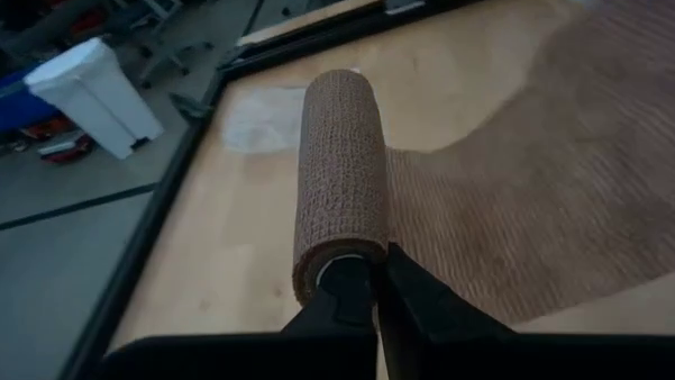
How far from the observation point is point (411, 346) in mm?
69

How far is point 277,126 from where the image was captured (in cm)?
46.5

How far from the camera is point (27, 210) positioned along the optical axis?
239.7 centimetres

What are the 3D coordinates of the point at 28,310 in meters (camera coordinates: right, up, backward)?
(-1.474, -0.577, -1.728)

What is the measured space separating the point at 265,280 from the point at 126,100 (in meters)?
2.443

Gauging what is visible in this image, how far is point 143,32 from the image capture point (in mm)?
3041

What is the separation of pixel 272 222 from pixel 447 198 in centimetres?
16.5

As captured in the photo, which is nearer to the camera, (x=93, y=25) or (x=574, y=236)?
(x=574, y=236)

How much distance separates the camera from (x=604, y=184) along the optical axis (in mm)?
260

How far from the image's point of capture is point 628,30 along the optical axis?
0.362 metres

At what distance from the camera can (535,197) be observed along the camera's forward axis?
273mm

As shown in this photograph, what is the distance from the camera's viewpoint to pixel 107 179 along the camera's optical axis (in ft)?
7.631

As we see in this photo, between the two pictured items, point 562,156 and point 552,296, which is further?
point 562,156

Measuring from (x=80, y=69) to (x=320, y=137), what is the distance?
244.9 centimetres

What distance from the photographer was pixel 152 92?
10.070 feet

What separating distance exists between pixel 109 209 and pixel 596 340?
7.999 ft

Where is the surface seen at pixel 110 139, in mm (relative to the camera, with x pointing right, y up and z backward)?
(-1468, 323, -2365)

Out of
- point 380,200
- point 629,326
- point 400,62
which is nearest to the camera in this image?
point 380,200

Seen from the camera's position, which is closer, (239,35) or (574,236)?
(574,236)

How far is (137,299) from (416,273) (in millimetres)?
343

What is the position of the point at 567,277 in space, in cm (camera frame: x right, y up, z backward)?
(14.7, -5.6, -22.7)

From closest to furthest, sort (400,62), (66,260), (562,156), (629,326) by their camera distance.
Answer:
1. (629,326)
2. (562,156)
3. (400,62)
4. (66,260)

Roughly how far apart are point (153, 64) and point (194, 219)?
11.204 ft
